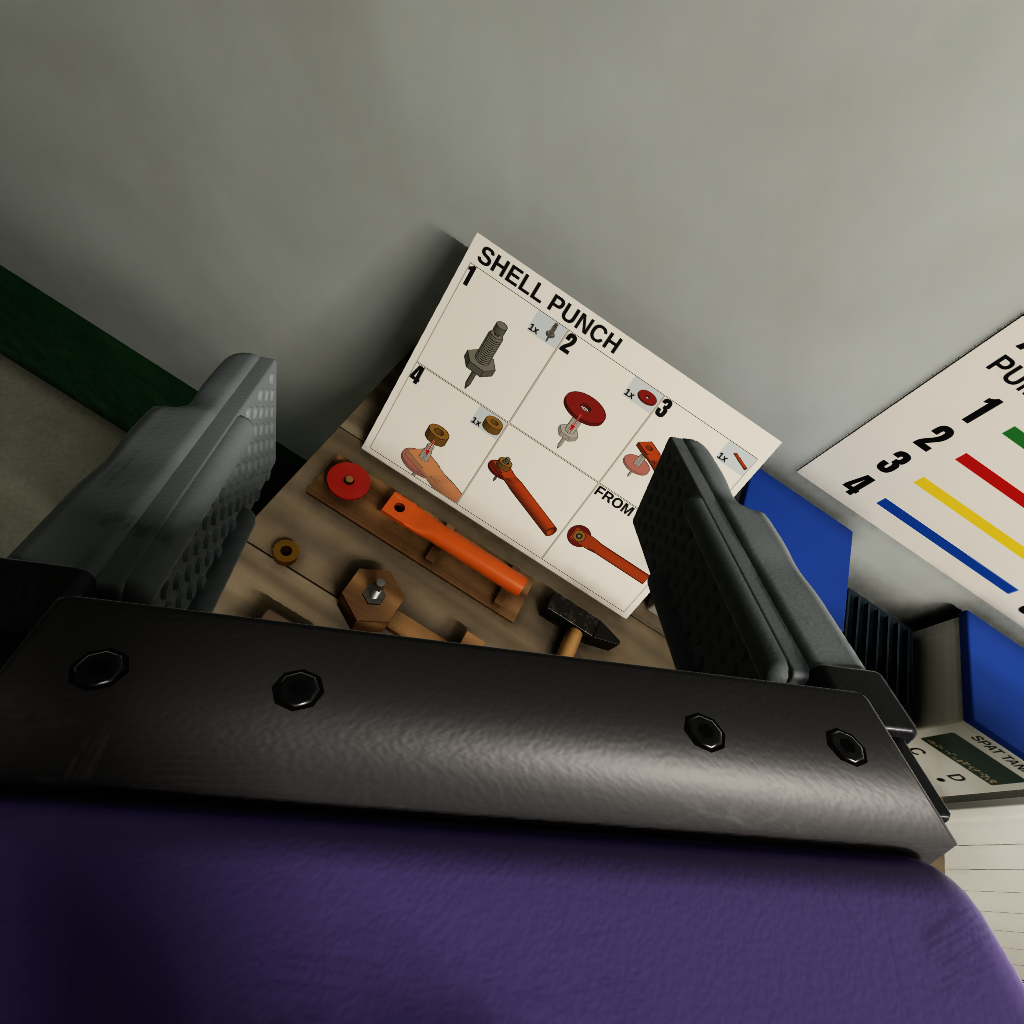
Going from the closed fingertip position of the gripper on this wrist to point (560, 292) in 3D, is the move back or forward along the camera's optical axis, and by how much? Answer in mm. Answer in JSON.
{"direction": "forward", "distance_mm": 524}

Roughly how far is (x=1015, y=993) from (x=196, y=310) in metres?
1.250

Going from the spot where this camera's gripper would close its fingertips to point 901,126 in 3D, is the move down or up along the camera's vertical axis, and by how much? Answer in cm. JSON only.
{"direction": "up", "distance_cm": 30.8}

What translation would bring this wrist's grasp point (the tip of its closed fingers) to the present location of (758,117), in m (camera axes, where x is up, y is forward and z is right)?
(0.339, 0.391, 0.232)

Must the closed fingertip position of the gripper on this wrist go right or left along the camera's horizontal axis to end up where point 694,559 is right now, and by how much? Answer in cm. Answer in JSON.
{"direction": "right", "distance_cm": 4.9}

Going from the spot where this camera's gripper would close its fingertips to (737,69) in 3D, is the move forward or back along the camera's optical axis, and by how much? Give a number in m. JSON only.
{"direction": "forward", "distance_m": 0.373}

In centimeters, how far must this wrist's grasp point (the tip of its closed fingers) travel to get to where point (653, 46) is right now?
57.1

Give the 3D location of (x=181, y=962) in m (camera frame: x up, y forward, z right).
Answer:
(-0.030, 0.040, -0.022)

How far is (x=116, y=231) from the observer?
100.9 cm

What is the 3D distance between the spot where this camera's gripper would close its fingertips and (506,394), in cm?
59.1

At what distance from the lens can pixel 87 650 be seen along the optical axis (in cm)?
5.7

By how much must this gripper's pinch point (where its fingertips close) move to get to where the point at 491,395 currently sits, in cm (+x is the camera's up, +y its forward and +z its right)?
(12.5, 58.1, -1.5)

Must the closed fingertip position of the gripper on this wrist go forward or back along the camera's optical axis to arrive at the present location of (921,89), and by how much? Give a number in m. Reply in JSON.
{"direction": "forward", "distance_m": 0.335}

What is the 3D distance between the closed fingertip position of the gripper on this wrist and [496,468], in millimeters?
616

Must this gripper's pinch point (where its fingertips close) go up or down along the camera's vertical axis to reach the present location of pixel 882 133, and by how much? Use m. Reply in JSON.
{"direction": "up", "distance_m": 0.308}

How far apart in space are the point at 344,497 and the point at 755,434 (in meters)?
0.490

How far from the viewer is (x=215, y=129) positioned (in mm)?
787

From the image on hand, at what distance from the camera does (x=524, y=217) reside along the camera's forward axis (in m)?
0.701

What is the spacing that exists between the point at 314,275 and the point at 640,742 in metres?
0.965

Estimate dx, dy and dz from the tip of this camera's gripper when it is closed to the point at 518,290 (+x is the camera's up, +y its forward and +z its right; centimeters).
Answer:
(23.4, 53.1, 1.7)
